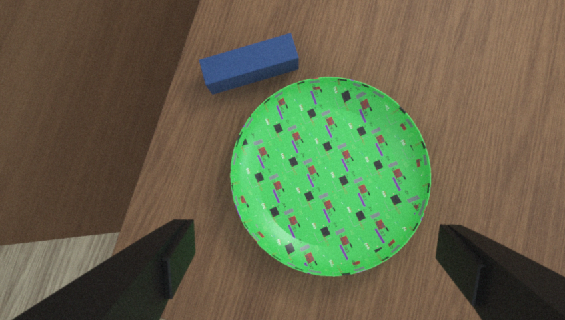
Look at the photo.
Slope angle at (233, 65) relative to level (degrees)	0
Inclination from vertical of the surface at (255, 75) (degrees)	0
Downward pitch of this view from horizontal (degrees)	81
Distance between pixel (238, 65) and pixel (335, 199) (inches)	9
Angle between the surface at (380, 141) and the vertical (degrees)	90
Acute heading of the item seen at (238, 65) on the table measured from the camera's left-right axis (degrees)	16
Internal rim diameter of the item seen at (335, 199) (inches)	10
